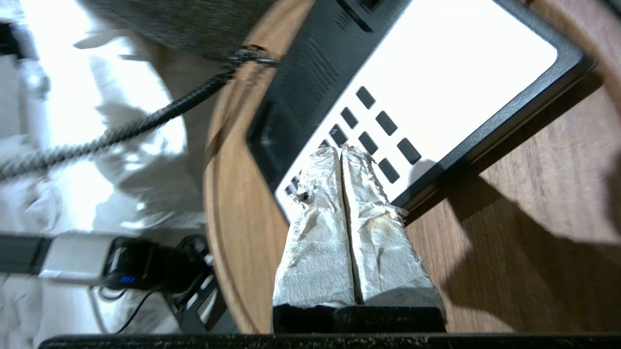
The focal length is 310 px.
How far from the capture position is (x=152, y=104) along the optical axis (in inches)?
19.33

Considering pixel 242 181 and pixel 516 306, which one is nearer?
pixel 516 306

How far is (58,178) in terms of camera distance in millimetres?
1080

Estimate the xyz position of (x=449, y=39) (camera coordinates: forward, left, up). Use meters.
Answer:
(0.150, -0.068, 0.068)

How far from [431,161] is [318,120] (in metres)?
0.087

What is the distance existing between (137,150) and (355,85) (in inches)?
18.54

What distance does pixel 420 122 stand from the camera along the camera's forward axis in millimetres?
163

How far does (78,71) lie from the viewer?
0.447 m

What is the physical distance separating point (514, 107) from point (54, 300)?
1.608 m

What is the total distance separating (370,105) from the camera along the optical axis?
184 millimetres

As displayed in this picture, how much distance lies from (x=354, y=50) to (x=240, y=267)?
0.279 meters

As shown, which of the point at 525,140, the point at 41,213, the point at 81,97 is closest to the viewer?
the point at 525,140

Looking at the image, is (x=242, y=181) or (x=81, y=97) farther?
(x=81, y=97)

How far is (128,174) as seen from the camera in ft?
1.828

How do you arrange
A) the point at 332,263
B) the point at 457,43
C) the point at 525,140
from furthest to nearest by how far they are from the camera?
1. the point at 525,140
2. the point at 457,43
3. the point at 332,263

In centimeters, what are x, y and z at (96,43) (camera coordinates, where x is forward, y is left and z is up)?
(39.5, 27.7, 17.6)

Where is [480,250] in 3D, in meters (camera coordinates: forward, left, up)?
(0.193, -0.106, -0.044)

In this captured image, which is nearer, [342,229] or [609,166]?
[342,229]

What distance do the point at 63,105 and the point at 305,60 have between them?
51.6cm

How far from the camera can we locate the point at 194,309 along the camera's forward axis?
610mm

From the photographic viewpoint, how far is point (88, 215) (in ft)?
2.506

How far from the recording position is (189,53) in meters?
0.473

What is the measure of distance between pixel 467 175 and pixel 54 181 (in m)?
1.402
